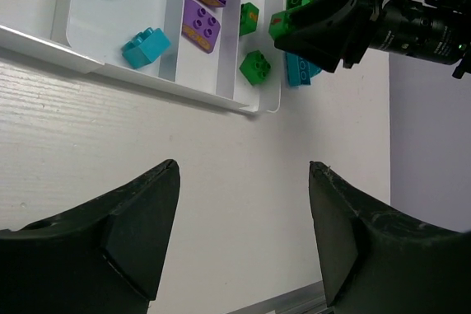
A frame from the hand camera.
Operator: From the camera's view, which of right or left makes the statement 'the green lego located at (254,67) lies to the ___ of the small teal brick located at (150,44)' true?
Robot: right
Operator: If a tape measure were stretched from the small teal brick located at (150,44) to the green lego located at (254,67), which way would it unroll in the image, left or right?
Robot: right
